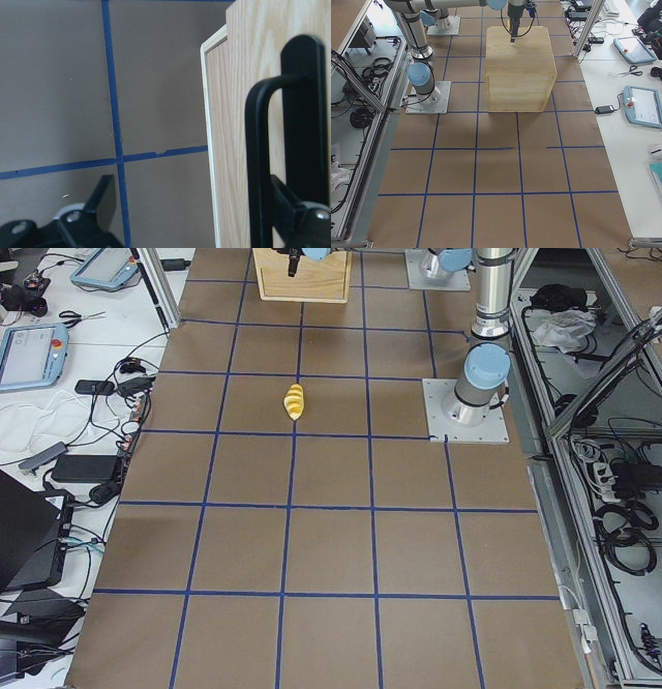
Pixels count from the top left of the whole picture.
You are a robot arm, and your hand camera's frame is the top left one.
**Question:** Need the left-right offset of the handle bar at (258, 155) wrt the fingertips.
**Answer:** 0.037 metres to the right

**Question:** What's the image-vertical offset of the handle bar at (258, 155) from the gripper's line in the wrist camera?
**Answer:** 0.027 metres up

